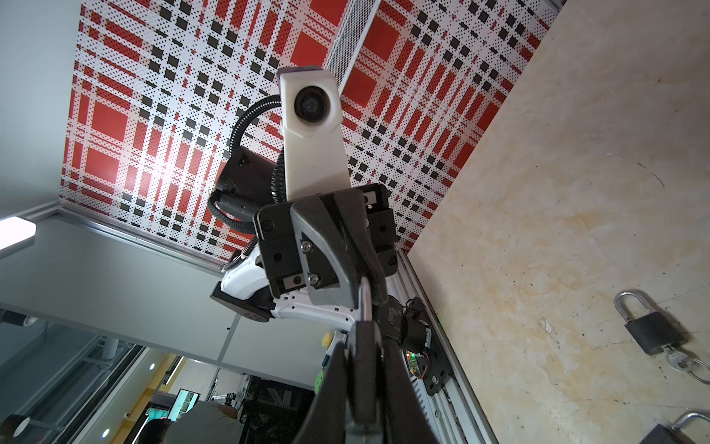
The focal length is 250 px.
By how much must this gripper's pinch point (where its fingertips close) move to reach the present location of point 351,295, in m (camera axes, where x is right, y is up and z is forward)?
(-0.002, 0.019, 0.012)

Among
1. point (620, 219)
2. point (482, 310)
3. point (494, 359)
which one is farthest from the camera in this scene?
point (482, 310)

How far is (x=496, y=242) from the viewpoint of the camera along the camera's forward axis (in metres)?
0.481

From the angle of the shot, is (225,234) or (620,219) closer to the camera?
(620,219)

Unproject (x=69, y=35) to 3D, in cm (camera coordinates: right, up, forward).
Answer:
(-63.4, 36.9, 54.2)

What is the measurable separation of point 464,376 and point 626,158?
0.390 meters

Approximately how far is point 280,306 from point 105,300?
72.7 cm

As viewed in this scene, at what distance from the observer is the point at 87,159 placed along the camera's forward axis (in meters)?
0.639

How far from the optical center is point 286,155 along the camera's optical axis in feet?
0.554

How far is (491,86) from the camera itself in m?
0.679

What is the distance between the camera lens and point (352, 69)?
0.629 meters

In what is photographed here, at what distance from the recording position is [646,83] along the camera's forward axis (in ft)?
1.147

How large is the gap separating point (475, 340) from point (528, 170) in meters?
0.315

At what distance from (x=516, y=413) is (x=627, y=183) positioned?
0.321m

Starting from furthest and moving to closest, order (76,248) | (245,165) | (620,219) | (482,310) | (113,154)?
(76,248), (113,154), (482,310), (620,219), (245,165)

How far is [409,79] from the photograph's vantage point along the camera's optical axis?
2.141ft

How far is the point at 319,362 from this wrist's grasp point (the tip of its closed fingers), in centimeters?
103.5

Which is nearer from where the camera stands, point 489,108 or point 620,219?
point 620,219

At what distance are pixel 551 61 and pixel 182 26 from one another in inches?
32.23

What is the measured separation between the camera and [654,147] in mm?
312

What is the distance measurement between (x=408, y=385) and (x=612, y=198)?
0.421m

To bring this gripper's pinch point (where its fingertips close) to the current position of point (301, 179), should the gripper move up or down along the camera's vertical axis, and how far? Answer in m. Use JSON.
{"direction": "up", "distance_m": 0.076}

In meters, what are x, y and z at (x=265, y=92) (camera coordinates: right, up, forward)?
(-0.238, 0.295, 0.627)

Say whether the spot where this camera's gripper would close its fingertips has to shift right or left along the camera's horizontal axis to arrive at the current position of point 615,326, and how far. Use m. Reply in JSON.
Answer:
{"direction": "right", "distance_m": 0.291}

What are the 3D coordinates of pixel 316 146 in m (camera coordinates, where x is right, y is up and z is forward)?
(-0.030, 0.045, 0.171)

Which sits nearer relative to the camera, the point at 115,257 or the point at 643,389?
the point at 643,389

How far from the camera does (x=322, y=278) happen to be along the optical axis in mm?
163
